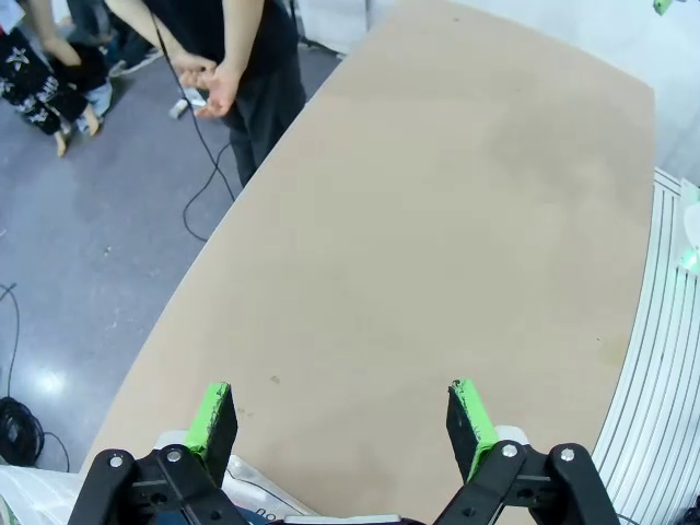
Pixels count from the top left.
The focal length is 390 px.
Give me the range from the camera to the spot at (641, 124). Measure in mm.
roughly 569 mm
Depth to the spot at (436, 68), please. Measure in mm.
roughly 616 mm
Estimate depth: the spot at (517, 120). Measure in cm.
roughly 57.2 cm
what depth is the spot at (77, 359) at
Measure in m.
roughly 1.351 m
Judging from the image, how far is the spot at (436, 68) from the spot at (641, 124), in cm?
roughly 40.9 cm
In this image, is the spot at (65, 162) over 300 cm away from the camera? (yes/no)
no
